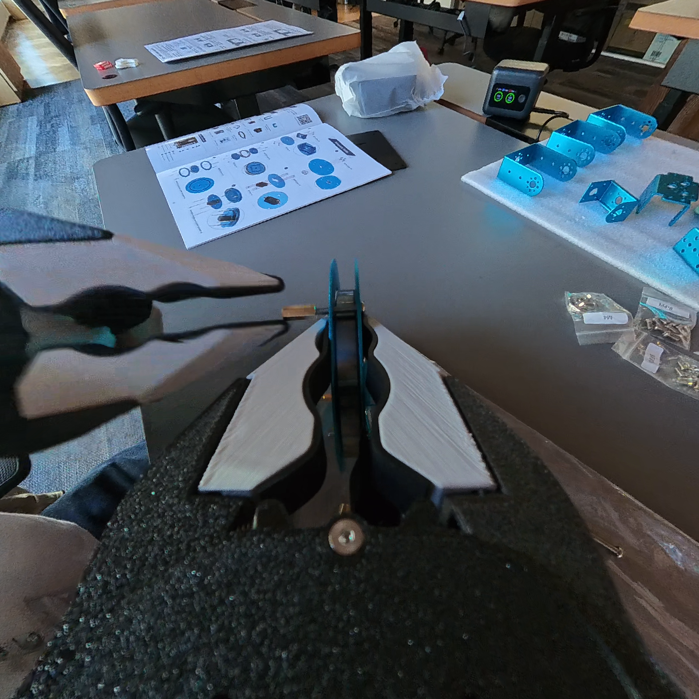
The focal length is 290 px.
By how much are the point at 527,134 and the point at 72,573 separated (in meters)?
0.757

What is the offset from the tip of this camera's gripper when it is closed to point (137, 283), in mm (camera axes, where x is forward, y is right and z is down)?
(-38, -82, -11)

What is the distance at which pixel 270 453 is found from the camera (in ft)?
0.231

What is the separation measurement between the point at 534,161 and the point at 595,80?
3.528 meters

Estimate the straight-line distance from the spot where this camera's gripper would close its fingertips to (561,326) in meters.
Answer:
0.210

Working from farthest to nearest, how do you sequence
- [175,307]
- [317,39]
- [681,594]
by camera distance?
[317,39] > [175,307] > [681,594]

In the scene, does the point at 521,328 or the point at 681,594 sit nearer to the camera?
the point at 681,594

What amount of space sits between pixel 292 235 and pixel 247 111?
0.846 metres

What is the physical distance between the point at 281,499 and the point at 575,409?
0.756ft

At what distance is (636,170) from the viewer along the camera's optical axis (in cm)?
37.2

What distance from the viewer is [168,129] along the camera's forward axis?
1.105 m

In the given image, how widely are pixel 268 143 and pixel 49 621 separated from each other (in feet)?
1.911

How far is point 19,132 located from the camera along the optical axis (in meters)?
2.596

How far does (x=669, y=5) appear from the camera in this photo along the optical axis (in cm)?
79.7

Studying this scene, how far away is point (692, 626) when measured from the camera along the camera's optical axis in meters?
0.147

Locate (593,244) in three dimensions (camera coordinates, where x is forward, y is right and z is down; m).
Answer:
(0.302, 0.252, -0.108)

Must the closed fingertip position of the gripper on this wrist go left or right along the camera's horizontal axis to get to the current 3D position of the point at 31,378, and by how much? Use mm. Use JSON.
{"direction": "left", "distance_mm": 120}

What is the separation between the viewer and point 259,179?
0.414 meters

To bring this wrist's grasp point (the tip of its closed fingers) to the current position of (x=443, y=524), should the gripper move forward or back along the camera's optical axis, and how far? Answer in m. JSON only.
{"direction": "back", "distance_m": 0.090}

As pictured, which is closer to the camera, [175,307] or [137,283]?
[137,283]

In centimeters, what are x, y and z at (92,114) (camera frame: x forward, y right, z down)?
(276.5, -242.2, -221.9)

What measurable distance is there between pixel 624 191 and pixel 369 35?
8.446 feet

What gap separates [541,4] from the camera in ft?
3.676

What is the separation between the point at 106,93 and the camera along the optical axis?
69.3cm

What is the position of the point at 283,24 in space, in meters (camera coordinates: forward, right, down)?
(0.951, -0.213, -1.055)

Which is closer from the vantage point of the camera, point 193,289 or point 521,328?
point 193,289

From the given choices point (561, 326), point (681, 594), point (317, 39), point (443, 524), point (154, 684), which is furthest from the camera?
point (317, 39)
